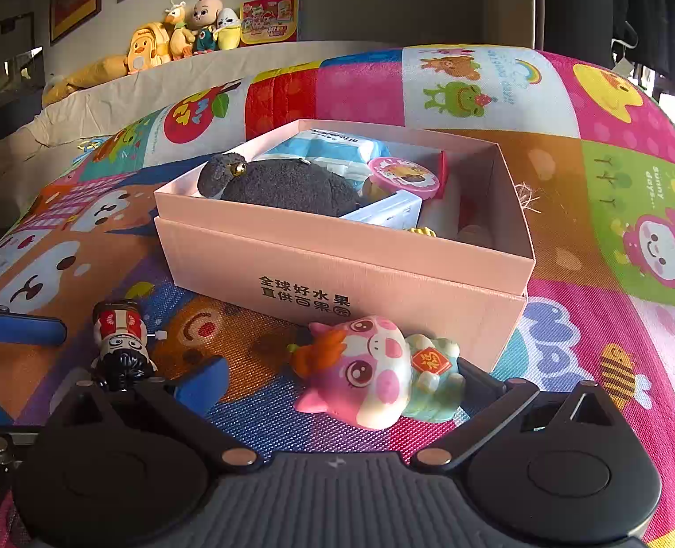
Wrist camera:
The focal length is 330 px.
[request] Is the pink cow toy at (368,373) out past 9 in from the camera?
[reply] No.
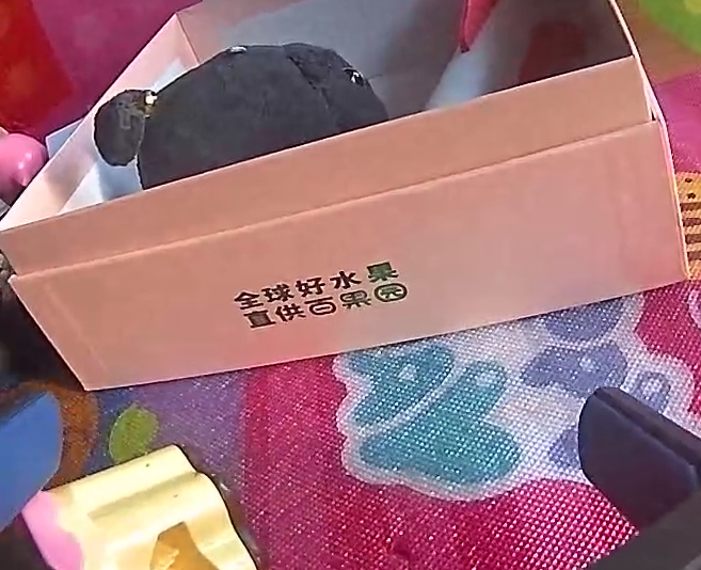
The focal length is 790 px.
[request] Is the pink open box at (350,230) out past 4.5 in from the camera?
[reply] Yes.
